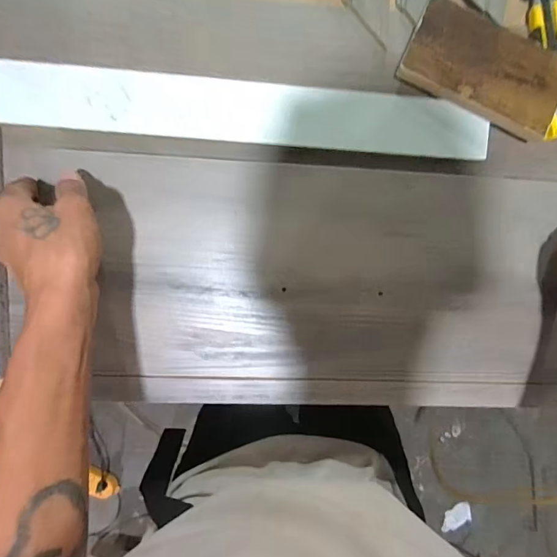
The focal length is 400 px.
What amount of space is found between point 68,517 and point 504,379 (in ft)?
1.299

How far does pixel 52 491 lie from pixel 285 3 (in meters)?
0.449

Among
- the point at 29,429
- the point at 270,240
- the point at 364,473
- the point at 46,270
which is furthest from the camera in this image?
the point at 364,473

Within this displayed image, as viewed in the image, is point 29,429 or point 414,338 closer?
point 29,429

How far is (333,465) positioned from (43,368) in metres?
0.318

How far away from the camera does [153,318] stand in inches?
15.62

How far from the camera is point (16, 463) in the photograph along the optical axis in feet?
0.798

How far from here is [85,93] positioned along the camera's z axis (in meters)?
0.396

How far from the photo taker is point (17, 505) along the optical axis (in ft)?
0.776

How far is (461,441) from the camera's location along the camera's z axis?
4.232ft

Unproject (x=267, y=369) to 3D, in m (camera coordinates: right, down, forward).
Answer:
(-0.009, 0.095, 0.401)

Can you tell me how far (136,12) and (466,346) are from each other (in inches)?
17.62

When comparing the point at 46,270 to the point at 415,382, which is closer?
the point at 46,270

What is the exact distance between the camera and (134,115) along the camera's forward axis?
39.9cm

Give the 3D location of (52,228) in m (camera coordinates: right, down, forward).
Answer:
(-0.154, -0.031, 0.298)

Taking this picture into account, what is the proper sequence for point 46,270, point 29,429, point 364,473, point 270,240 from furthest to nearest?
1. point 364,473
2. point 270,240
3. point 46,270
4. point 29,429

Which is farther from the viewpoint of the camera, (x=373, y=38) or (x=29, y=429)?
(x=373, y=38)

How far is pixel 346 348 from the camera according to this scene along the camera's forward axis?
0.398 m

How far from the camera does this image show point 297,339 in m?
0.392

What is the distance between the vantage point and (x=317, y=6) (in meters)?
0.411

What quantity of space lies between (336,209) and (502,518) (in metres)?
1.435

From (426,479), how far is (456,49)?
1332 mm

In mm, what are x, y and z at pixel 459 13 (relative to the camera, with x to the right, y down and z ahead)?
(168, -239, 382)
